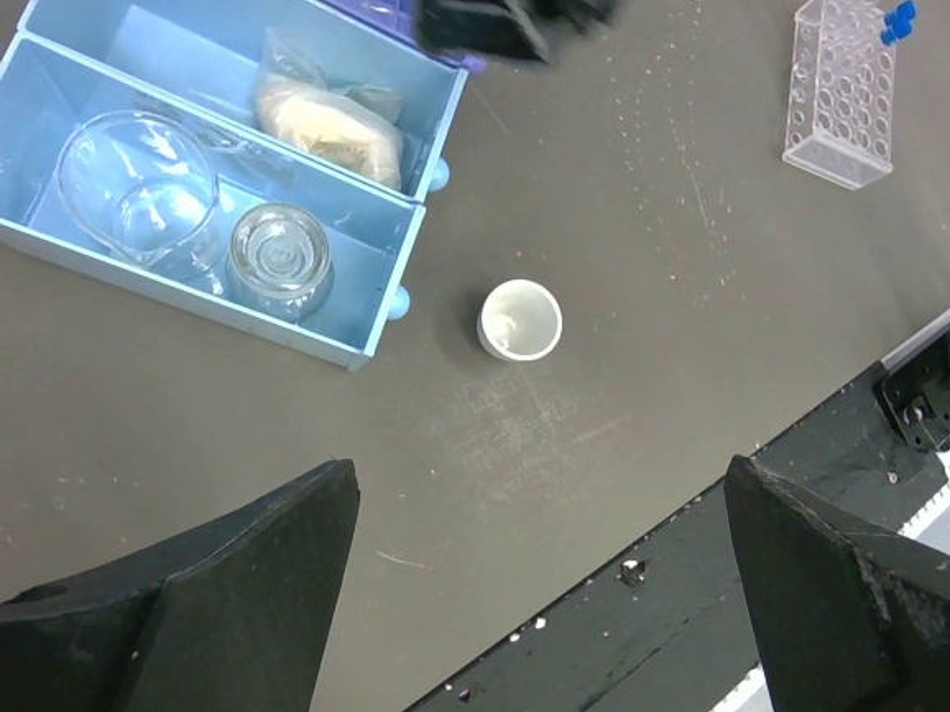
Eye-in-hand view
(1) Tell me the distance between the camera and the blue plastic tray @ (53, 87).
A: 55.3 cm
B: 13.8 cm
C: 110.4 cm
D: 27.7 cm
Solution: D
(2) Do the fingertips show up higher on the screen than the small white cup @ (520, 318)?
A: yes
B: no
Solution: B
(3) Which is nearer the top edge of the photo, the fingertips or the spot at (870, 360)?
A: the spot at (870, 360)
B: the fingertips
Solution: A
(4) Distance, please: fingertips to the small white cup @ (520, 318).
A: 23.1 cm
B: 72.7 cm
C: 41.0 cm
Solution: A
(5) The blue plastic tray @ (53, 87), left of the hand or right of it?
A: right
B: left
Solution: B
